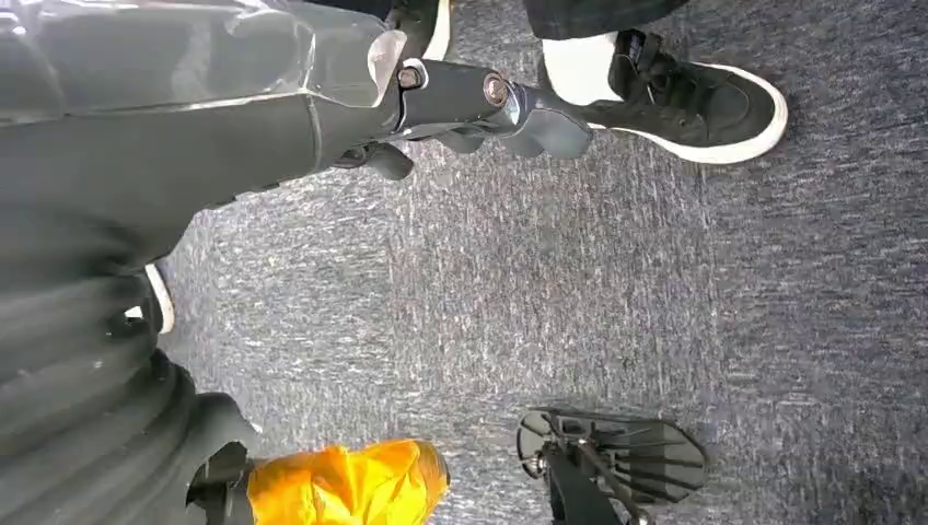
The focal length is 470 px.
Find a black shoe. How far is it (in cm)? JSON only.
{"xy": [704, 108], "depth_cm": 48.1}
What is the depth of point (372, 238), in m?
0.797
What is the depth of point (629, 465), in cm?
56.5
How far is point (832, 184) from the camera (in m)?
0.486
